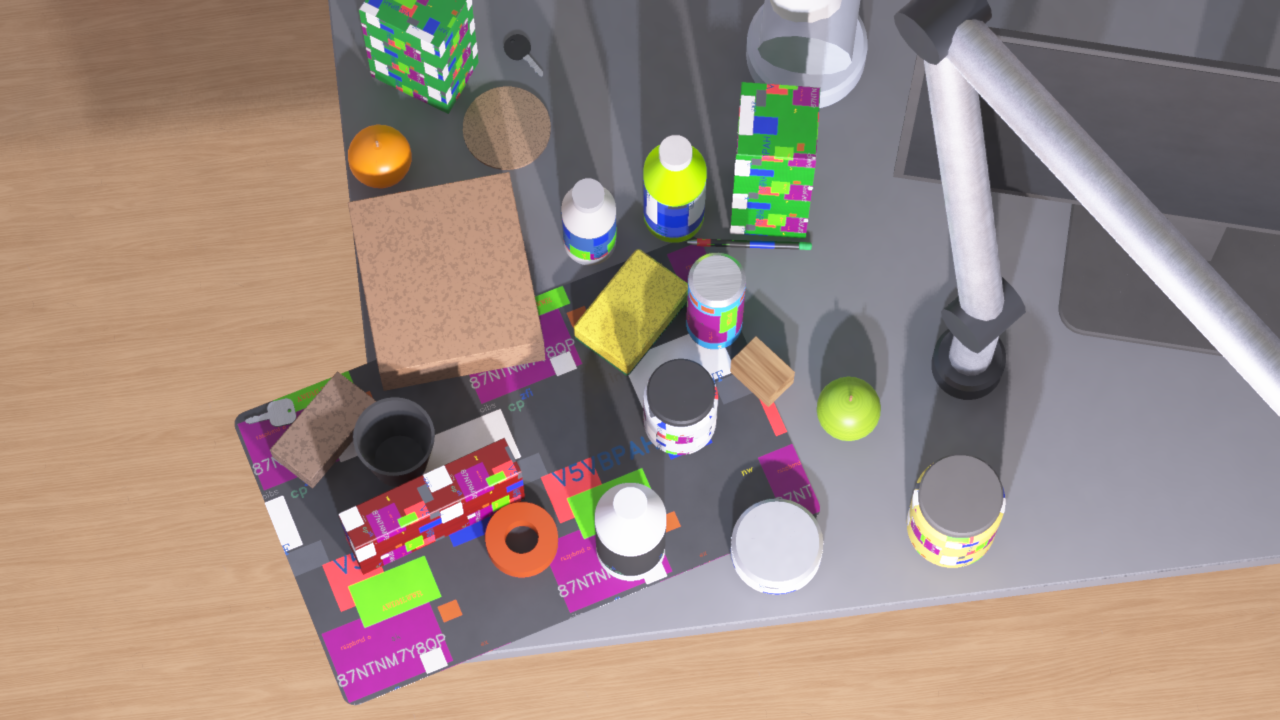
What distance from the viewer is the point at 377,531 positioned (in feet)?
10.345

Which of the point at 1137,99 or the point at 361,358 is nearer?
the point at 1137,99

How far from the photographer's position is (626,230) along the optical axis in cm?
334.7

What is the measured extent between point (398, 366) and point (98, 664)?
0.982 meters

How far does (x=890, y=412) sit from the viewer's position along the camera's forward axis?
129.59 inches

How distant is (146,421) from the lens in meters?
4.157

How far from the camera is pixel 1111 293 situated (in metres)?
3.318

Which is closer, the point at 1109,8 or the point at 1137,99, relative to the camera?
the point at 1137,99

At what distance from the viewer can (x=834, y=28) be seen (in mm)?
3249

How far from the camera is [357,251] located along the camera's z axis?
327.9 centimetres

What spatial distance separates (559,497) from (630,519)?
0.584ft

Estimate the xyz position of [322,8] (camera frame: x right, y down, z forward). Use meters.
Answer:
(-0.394, -0.436, 4.320)

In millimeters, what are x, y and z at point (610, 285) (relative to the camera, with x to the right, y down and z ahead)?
(-28, -71, 3294)

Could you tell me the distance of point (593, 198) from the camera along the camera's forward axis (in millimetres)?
3220

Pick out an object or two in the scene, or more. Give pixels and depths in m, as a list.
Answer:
- box (775, 159): 3.150 m
- coaster (506, 128): 3.375 m

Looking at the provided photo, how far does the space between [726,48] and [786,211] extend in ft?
0.707

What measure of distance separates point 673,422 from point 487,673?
3.134ft

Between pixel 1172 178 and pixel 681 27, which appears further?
pixel 681 27
